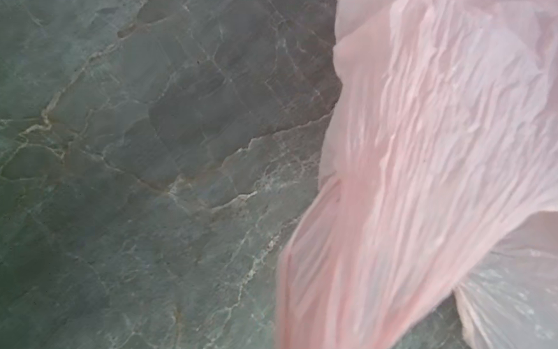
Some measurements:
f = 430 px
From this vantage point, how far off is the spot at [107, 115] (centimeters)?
21.3
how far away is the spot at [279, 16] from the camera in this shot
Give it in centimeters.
24.0
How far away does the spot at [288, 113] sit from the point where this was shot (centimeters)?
22.7
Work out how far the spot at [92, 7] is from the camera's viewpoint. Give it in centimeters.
22.5
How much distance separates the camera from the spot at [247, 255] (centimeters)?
20.6
